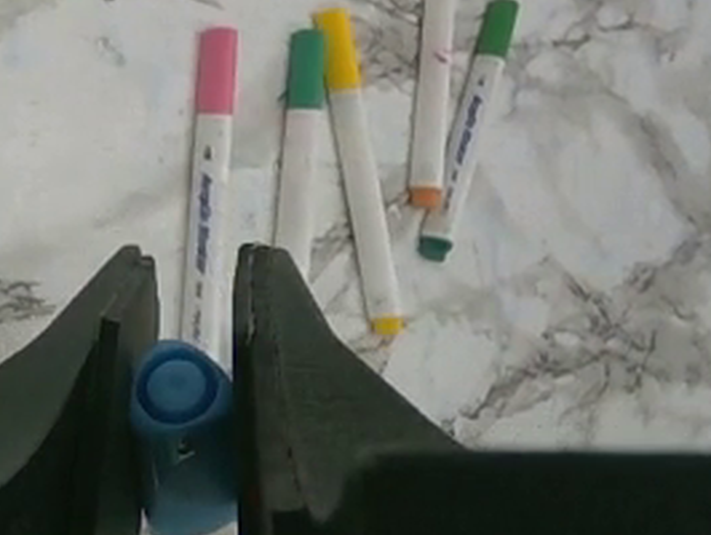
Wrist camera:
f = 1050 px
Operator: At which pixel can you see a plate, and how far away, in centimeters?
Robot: I don't see the plate anywhere in the frame.
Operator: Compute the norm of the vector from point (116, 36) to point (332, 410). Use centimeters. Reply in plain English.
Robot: Estimated: 26.5 centimetres.
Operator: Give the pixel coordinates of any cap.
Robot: (180, 410)
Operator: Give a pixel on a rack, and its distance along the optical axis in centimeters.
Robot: I don't see a rack.
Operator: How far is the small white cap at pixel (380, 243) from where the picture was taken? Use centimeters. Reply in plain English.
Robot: This image doesn't seem to have a small white cap in it.
